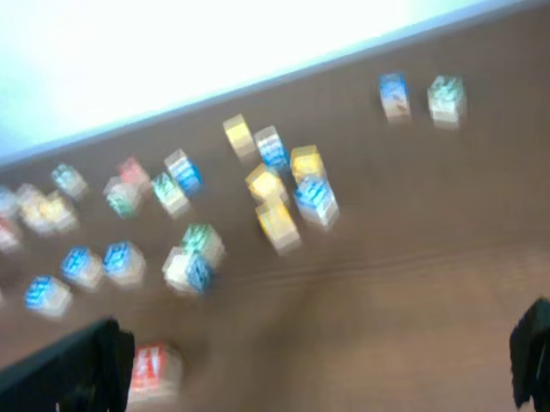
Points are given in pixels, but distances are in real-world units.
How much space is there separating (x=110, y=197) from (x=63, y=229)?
112 mm

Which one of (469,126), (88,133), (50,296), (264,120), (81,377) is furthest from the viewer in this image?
(88,133)

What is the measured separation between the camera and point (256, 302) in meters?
0.374

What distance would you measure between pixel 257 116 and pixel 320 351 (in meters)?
0.389

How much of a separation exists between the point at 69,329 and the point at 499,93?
58.4cm

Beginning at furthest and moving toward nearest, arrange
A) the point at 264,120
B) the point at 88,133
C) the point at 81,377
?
the point at 88,133 → the point at 264,120 → the point at 81,377

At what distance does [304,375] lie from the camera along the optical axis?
1.020 feet

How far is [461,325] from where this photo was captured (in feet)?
0.939

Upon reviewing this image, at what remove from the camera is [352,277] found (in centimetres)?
35.1

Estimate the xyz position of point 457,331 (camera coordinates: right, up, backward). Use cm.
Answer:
(14.6, -10.0, -28.5)

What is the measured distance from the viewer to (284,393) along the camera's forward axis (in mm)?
308

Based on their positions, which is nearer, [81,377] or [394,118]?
[81,377]

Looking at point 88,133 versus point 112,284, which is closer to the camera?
point 112,284

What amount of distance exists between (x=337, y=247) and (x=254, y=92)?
0.372m

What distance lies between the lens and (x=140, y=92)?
689 millimetres

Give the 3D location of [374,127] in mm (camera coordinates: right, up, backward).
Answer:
(130, 102, -475)

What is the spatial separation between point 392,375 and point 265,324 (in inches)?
4.93

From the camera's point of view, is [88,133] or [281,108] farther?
[88,133]

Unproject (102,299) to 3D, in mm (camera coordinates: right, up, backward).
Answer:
(-205, -112, -460)

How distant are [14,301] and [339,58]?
597 mm

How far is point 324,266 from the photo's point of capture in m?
0.371

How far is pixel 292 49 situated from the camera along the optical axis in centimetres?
61.4

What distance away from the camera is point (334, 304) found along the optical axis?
340mm
